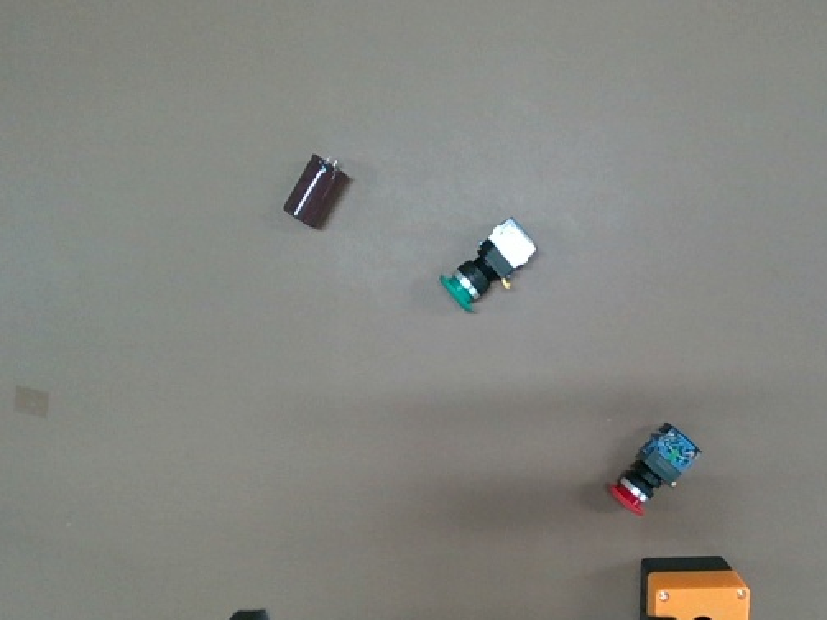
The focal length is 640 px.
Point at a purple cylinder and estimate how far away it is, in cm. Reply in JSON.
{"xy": [314, 193], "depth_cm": 50.3}
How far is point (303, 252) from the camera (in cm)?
53.4
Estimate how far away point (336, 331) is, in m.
0.546
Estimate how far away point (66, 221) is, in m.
0.532
